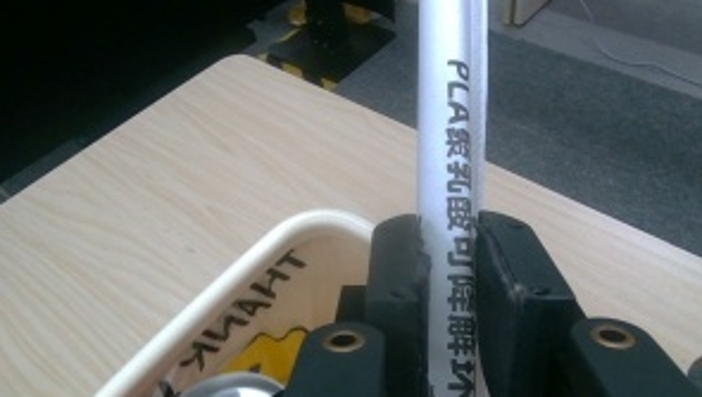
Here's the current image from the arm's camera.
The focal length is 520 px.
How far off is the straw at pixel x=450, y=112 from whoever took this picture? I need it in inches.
4.0

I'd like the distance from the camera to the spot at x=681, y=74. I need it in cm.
141.3

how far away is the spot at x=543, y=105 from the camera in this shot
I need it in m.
1.409

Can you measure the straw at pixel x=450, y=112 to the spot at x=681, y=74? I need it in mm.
1644

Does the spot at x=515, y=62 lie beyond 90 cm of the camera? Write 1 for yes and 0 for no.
1

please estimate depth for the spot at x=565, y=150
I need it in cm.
128.9

